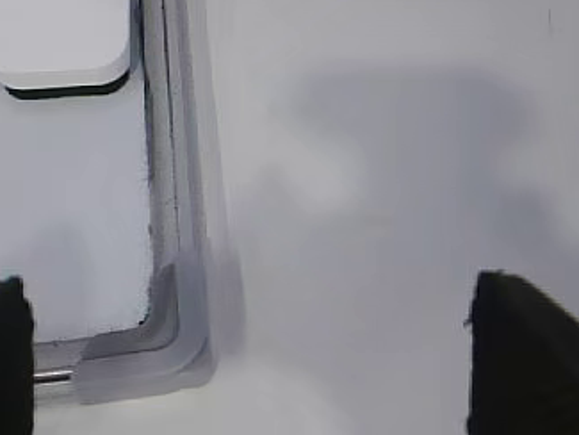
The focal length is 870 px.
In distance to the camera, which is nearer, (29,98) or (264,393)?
(264,393)

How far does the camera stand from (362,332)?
1.093ft

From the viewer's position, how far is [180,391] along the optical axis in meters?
0.32

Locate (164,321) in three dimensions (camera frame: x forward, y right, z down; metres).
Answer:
(0.317, -0.045, 0.037)

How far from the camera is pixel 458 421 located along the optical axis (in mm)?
317

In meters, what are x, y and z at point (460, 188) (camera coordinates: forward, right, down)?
(0.367, 0.071, -0.012)

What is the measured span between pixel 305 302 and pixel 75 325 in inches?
3.40

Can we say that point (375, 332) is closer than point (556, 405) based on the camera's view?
No

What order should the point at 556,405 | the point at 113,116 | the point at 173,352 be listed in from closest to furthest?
1. the point at 556,405
2. the point at 173,352
3. the point at 113,116

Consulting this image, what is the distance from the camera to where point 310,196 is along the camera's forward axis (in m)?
0.36

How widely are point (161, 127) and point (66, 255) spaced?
6.9 centimetres

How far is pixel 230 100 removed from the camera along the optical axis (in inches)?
15.31

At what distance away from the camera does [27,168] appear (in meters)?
0.36

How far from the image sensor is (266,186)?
36.5 centimetres

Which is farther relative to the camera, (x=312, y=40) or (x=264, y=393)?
(x=312, y=40)

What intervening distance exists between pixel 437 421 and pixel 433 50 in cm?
17.5

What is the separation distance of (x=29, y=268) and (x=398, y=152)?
159 mm

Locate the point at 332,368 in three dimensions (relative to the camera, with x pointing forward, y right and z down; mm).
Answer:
(326, 15, 55)

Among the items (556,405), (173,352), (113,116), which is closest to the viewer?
(556,405)

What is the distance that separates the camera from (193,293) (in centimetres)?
32.3

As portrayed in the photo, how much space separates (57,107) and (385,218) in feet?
0.49

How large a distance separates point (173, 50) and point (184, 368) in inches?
6.15

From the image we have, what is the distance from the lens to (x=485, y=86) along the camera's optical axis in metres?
0.40
